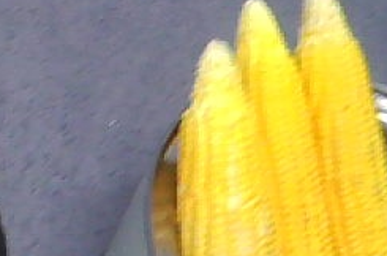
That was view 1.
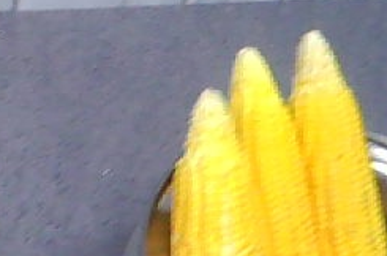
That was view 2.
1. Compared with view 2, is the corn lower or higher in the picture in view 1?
higher
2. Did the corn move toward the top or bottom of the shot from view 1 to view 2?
bottom
